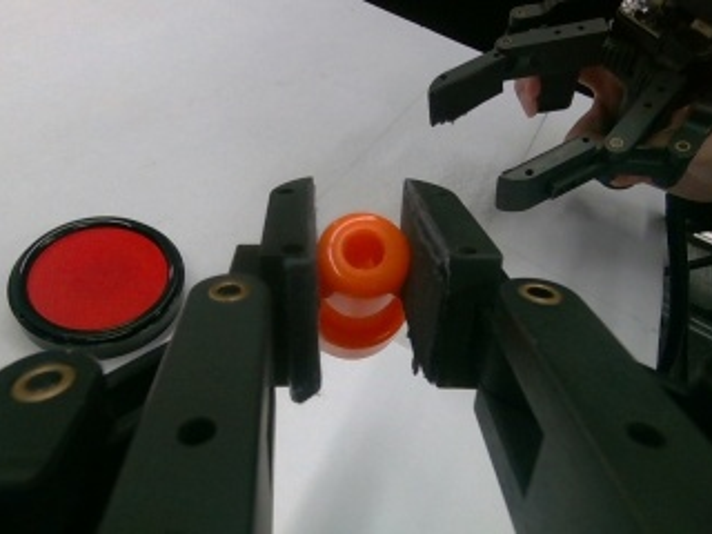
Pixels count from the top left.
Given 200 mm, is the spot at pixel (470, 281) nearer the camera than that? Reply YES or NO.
YES

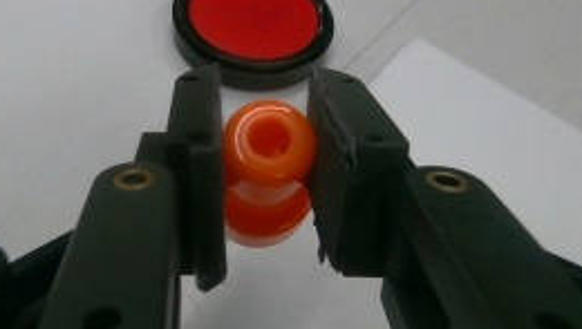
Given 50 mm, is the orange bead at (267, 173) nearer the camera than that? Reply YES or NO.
NO

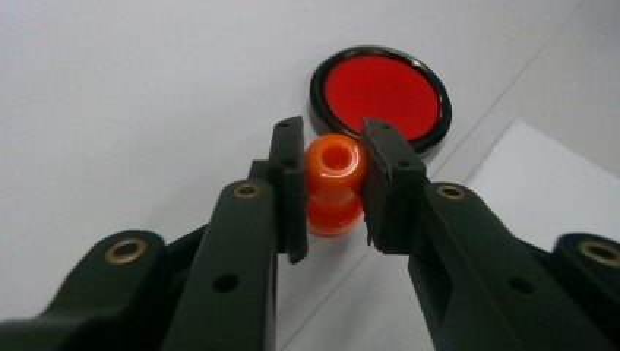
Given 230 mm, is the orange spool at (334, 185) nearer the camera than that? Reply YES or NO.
YES

